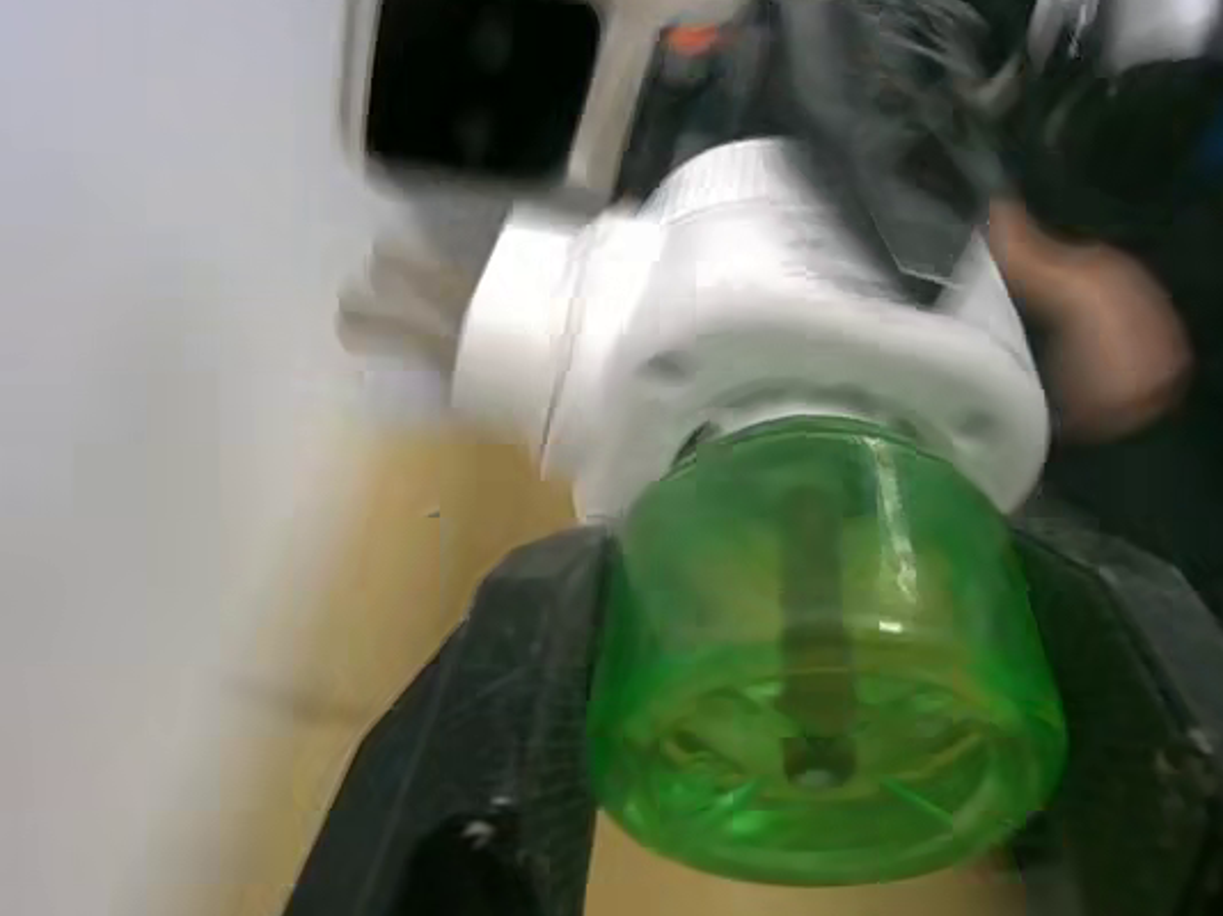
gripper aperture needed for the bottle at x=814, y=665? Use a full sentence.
Measured across, the bottle at x=814, y=665 comes to 4.0 cm.
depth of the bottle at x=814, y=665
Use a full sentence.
Measured from the camera, the bottle at x=814, y=665 is 7.4 cm away.
